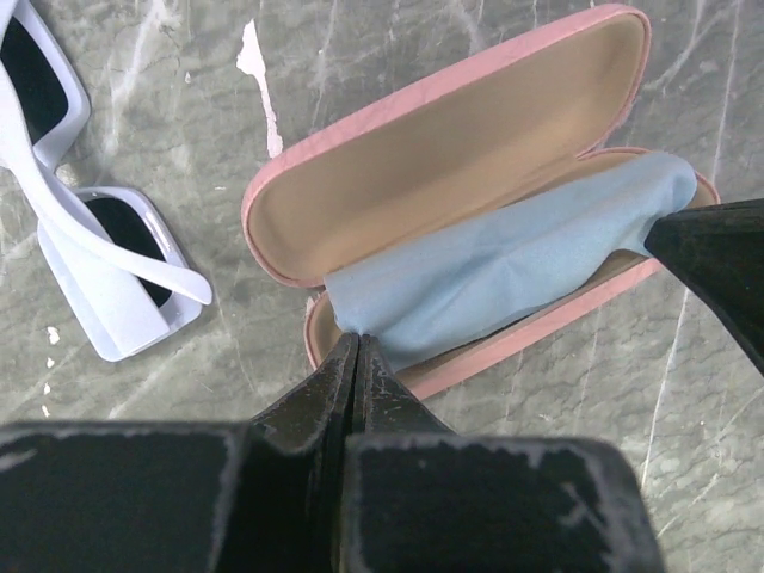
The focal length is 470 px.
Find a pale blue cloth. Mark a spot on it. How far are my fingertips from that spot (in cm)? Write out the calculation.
Where the fingertips would meet: at (384, 348), depth ≈ 14.9 cm
Pale blue cloth: at (436, 293), depth ≈ 15.1 cm
Ahead = object depth - fingertip depth = 15.1 - 14.9 = 0.2 cm
Right of the fingertips ≈ 1.7 cm
Down from the fingertips ≈ -1.8 cm
Distance = sqrt(ahead^2 + right^2 + down^2) = sqrt(0.2^2 + 1.7^2 + (-1.8)^2) = 2.5 cm
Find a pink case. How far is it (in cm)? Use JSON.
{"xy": [507, 124], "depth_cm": 17.4}
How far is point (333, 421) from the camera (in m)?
0.080
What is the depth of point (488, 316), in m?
0.153
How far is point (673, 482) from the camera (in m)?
0.223
